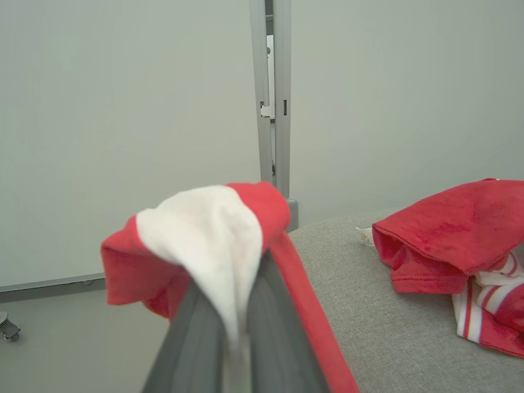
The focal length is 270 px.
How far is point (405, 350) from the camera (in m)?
0.225
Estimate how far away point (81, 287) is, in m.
0.849
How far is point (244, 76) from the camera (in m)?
0.601
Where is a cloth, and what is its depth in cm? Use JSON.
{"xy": [478, 244], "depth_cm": 20.6}
